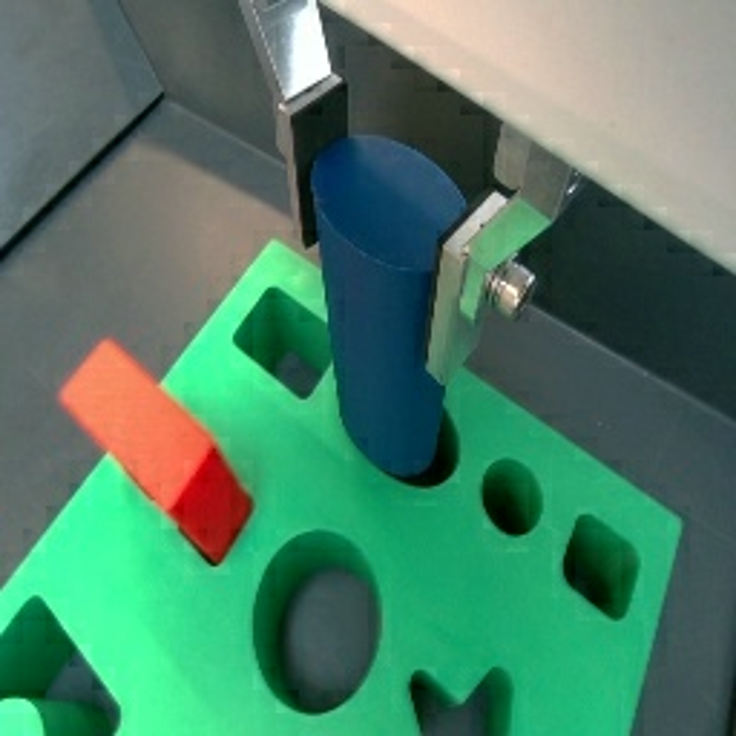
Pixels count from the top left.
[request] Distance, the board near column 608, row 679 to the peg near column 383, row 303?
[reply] roughly 14 centimetres
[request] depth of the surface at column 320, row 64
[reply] roughly 14 centimetres
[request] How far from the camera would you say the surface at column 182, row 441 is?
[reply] roughly 16 centimetres
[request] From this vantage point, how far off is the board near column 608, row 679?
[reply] roughly 17 centimetres
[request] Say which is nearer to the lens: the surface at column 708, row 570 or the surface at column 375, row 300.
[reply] the surface at column 375, row 300
